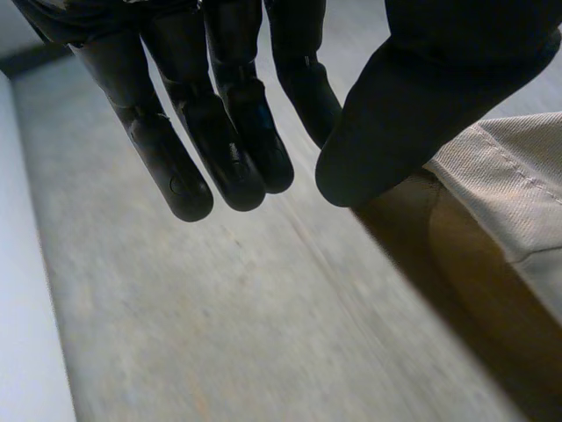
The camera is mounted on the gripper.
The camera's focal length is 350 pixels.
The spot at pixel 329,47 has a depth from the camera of 112.5 centimeters.
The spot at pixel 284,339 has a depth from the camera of 69.5 centimeters.
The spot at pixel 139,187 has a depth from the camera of 89.9 centimeters.
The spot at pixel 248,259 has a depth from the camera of 78.2 centimeters.
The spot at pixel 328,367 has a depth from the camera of 66.4 centimeters.
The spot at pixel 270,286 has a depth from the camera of 74.9 centimeters.
